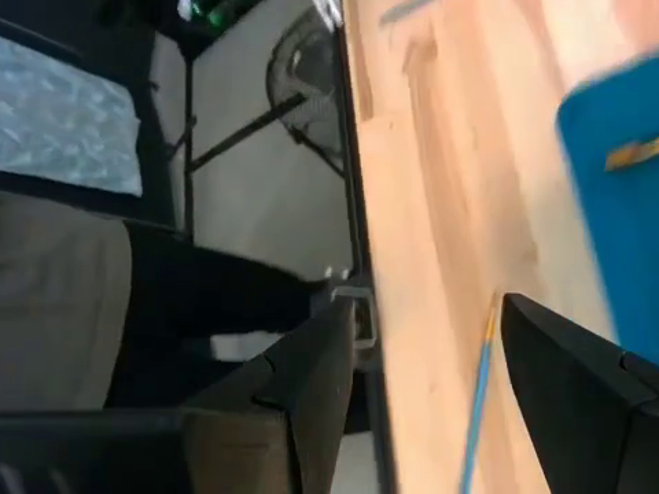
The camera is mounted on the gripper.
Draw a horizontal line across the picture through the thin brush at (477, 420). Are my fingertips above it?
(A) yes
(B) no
(A)
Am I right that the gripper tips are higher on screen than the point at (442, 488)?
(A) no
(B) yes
(B)
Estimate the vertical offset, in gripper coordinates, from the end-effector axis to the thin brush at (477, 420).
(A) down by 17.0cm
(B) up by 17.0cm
(A)
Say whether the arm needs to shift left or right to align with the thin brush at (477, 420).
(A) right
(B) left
(A)
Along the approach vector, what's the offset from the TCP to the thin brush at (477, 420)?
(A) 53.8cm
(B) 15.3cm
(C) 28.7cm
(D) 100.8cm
(B)
